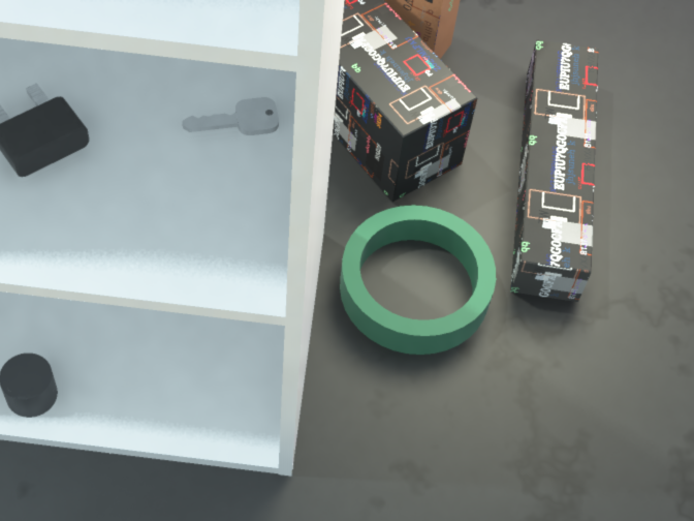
Judging from the image, how far is the key at (243, 118) from the box at (398, 101)?
a: 188 millimetres
b: 113 millimetres
a: 188 millimetres

Depth estimate for the box at (398, 101), please.
a: 1726 millimetres
b: 1158 millimetres
c: 521 millimetres
d: 777 millimetres
d: 777 millimetres

From where the camera stands, is the spot at (568, 266) or the spot at (505, 96) closer?
a: the spot at (505, 96)
b: the spot at (568, 266)
b: the spot at (568, 266)

how far the spot at (154, 174) from the cylinder at (28, 385)
a: 177 millimetres
b: 108 millimetres
c: 66 millimetres
a: 177 millimetres

From the camera, how far is the key at (243, 118)?
a: 288 millimetres
b: 612 millimetres
b: 612 millimetres

What distance is the cylinder at (28, 385) from the camera at?
a: 242 millimetres
b: 694 millimetres
c: 410 millimetres
b: 694 millimetres

Could you work out the distance between the spot at (0, 202) and the spot at (568, 266)?
a: 187 millimetres
b: 357 millimetres
b: 357 millimetres

